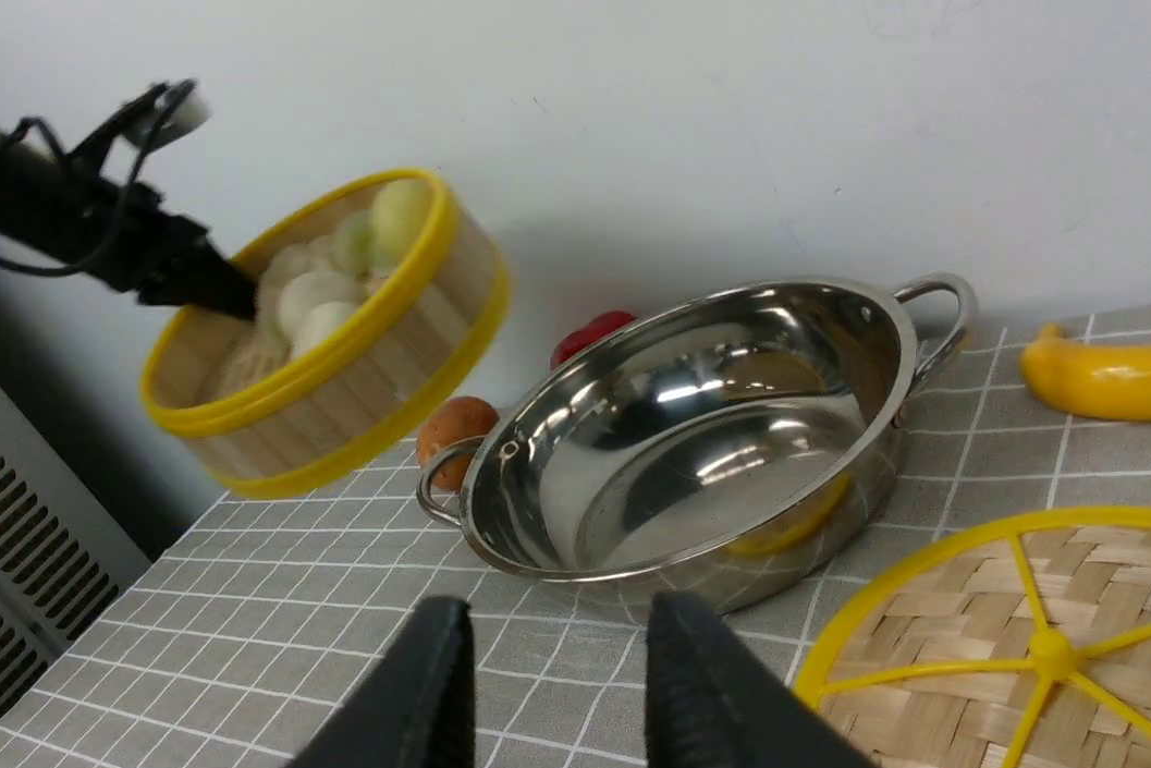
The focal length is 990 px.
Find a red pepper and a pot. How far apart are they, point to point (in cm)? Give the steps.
Red pepper: at (591, 332), depth ≈ 72.8 cm
Pot: at (698, 437), depth ≈ 65.0 cm
Offset in the image plane ≈ 9.9 cm
Depth offset = 72.8 - 65.0 = 7.8 cm
Distance = √(offset in the image plane² + depth offset²) = √(9.9² + 7.8²) = 12.6 cm
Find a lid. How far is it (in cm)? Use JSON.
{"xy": [1002, 654], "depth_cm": 37.5}
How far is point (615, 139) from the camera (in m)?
0.646
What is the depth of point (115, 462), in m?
1.292
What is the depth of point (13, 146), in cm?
50.6
